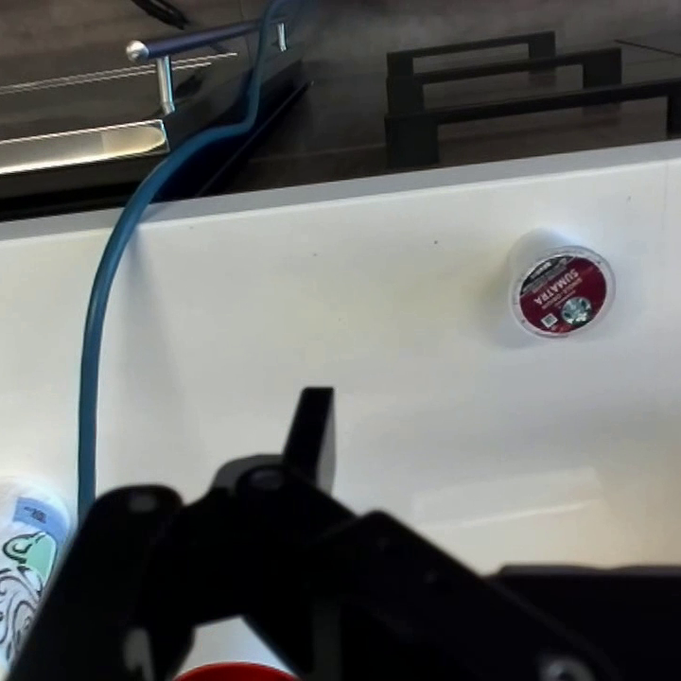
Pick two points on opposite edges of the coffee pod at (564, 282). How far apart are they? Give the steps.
Actual span ≈ 4.7 cm
Endpoints: (510, 284), (612, 281)
Apparent span = √((612 - 510)² + (284 - 281)²) = 102 px
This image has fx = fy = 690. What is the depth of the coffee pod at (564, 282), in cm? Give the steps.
Depth = focal length · actual span / apparent span = 690 · 4.7 / 102 = 31.8 cm
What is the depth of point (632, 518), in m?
0.452
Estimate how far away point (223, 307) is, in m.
0.379
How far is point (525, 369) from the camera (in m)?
0.398
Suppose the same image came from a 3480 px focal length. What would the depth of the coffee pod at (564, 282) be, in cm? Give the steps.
Depth = focal length · actual span / apparent span = 3480 · 4.7 / 102 = 160.4 cm
